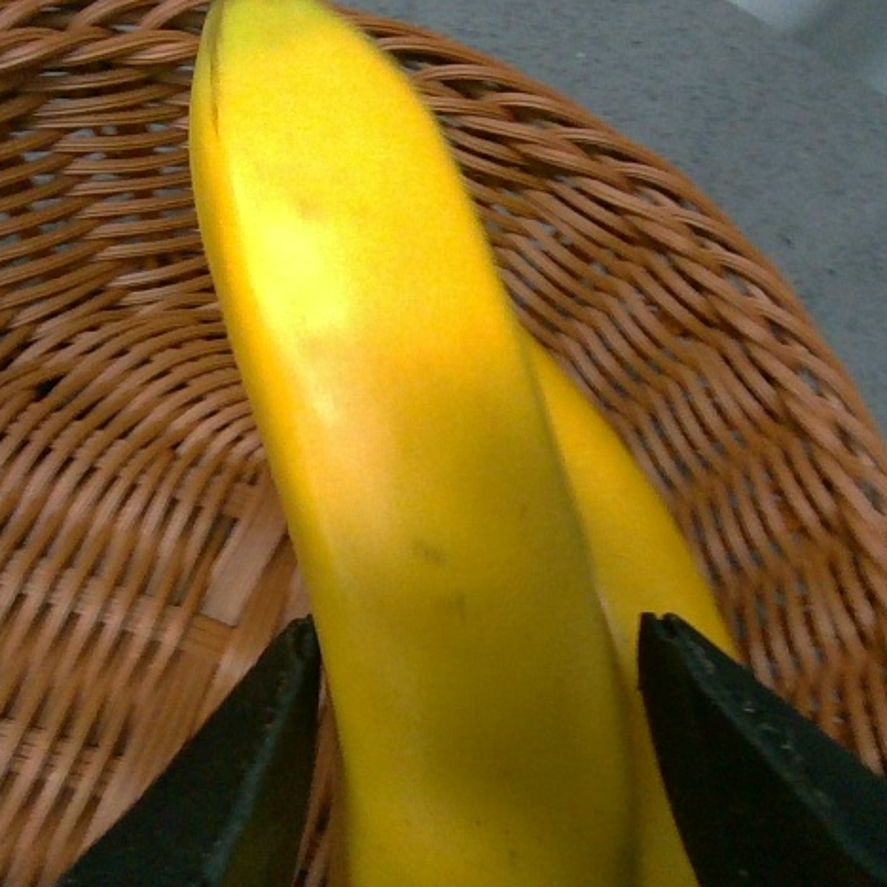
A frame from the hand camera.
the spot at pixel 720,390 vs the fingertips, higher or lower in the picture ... higher
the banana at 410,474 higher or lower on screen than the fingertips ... higher
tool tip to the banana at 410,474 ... 0.028 m
